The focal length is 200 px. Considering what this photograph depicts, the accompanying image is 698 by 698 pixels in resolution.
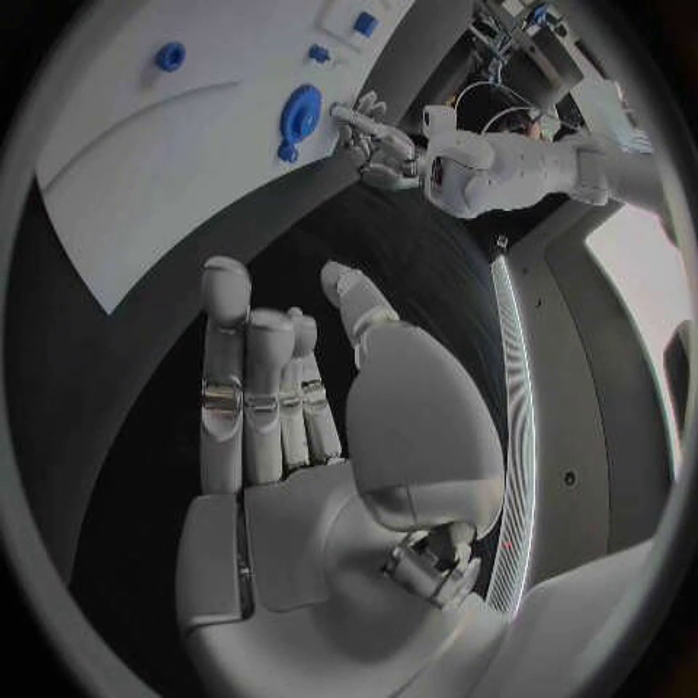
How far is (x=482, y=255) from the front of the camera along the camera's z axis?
2140mm

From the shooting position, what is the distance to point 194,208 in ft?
0.44

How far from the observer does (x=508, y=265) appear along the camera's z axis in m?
1.96

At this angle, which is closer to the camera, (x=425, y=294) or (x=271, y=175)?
(x=271, y=175)

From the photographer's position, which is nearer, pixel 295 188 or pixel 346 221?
pixel 295 188

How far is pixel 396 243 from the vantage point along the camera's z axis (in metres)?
1.16

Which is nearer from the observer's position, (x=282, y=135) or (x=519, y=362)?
(x=282, y=135)

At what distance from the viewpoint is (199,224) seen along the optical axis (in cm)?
15.9

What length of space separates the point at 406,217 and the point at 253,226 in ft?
4.72

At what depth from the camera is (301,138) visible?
0.18 meters

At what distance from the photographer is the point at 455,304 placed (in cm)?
126.6

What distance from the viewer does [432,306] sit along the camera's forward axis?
1.11m

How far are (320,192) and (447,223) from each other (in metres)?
1.99

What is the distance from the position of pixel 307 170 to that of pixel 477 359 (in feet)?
4.53

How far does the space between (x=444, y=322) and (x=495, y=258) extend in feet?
7.14

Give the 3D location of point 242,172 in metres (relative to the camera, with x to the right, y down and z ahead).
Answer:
(-0.107, -0.149, 0.159)

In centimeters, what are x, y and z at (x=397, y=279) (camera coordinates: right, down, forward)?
(30.3, -30.8, 104.3)

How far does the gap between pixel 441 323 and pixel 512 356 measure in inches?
36.99

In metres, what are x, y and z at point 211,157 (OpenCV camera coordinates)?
(-0.112, -0.130, 0.114)

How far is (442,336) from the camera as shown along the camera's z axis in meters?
1.06

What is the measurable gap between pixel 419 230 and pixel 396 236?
0.36m

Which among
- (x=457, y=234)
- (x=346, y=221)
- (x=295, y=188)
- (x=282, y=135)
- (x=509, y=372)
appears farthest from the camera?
(x=457, y=234)

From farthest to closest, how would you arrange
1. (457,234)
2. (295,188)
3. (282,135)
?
(457,234) → (295,188) → (282,135)
